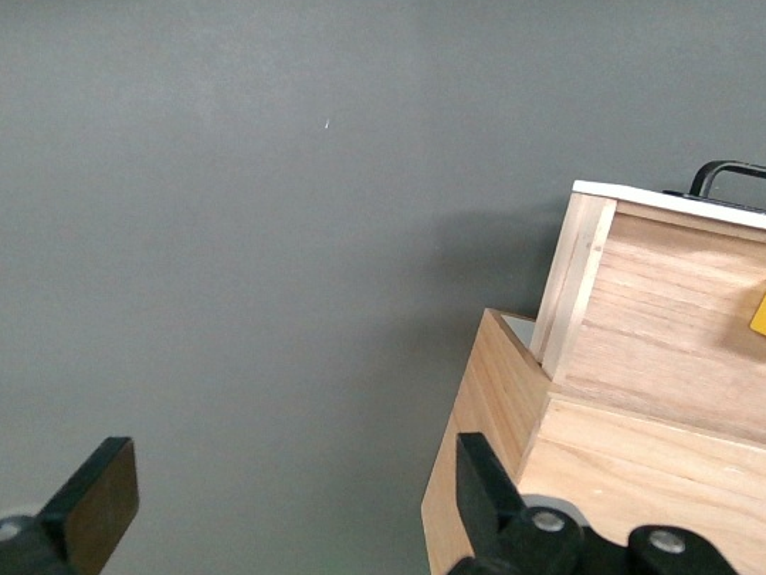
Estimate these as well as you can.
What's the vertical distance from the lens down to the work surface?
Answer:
The camera is at 567 millimetres.
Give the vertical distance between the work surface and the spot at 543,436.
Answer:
It's 211 millimetres up.
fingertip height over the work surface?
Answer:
The drop is 424 millimetres.
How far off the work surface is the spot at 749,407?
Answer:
It's 128 millimetres up.
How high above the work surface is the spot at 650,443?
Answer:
Its height is 211 millimetres.
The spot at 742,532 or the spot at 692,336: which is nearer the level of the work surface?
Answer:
It's the spot at 692,336.
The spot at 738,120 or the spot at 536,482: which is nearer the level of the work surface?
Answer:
The spot at 738,120 is lower.
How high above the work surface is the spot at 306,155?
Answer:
It's 0 millimetres up.
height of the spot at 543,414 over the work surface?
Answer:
It's 208 millimetres up.
